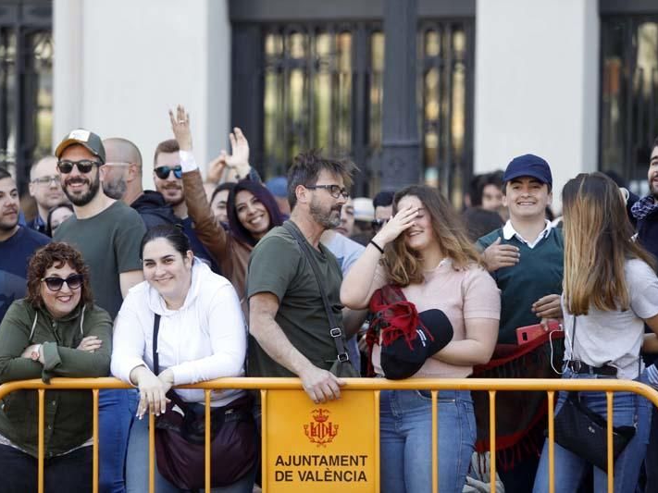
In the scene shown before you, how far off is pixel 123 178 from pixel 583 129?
8.96 m

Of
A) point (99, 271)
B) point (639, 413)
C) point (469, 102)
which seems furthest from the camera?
point (469, 102)

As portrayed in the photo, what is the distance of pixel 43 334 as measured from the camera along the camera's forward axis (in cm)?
1132

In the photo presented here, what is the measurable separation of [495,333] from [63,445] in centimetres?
203

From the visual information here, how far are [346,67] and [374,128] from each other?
67 centimetres

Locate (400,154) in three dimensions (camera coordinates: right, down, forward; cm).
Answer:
(47, -61, 1635)

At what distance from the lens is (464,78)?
23.5 metres

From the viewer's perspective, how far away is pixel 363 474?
10524 mm

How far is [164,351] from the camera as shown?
1085cm

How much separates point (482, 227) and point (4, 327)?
424 cm

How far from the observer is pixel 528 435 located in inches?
452

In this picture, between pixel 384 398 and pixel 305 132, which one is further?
pixel 305 132

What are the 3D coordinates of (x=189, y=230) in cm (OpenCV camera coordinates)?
(-78, -9, 1379)

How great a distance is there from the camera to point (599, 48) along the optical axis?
22821mm

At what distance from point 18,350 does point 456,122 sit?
510 inches

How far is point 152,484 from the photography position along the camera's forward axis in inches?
423

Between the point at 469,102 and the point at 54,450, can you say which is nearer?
the point at 54,450

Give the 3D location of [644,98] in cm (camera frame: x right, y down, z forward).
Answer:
(293, -137, 2288)

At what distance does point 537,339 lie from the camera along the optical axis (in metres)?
11.5

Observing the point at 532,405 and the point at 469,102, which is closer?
the point at 532,405

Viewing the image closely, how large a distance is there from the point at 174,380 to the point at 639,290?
202 centimetres

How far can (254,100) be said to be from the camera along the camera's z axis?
24.4 meters

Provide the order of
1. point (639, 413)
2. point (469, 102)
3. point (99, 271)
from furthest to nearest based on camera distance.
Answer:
point (469, 102), point (99, 271), point (639, 413)
